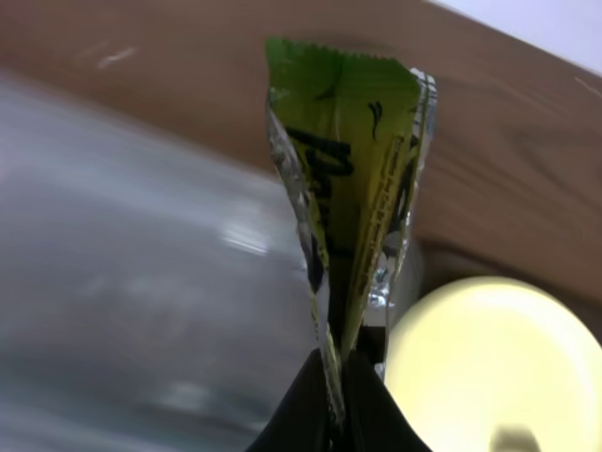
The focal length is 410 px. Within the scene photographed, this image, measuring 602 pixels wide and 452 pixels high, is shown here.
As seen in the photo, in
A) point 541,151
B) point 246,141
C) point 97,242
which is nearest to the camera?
point 97,242

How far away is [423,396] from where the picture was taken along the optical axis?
0.870 feet

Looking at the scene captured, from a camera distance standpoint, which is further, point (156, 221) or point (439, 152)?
point (439, 152)

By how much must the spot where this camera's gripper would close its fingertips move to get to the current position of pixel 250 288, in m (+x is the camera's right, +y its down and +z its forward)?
(-0.040, 0.007, 0.179)

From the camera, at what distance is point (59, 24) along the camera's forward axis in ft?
1.005

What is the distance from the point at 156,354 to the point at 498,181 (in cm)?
28.0

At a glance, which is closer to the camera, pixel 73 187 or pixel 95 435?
pixel 95 435

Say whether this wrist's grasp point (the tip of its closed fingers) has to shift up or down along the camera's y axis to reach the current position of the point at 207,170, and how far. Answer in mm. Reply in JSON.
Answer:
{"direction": "up", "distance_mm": 73}

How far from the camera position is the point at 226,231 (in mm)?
282

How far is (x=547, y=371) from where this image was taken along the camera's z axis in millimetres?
277

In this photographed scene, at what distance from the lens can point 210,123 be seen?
0.300 metres

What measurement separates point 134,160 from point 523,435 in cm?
32.7

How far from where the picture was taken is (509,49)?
0.350 meters

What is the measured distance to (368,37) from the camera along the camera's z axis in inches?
13.16

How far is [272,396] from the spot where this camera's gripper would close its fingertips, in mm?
181

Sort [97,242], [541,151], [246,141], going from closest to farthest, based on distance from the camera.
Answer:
[97,242] → [246,141] → [541,151]

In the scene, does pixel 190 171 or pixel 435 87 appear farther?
pixel 435 87

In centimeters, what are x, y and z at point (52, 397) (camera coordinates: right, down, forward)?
(-14.3, 9.9, 24.5)

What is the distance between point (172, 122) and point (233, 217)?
0.083 meters

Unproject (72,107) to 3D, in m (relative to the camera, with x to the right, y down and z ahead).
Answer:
(-0.157, -0.082, 0.291)

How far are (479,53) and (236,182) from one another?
241mm

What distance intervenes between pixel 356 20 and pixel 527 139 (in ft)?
0.575

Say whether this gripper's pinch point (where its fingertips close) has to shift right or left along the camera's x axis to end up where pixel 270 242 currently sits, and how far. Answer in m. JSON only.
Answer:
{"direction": "left", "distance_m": 0.027}

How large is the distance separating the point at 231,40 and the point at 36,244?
0.647 ft

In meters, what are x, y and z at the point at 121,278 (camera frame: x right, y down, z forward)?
(-0.113, 0.033, 0.266)

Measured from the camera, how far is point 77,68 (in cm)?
29.9

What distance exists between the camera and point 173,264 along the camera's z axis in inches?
10.72
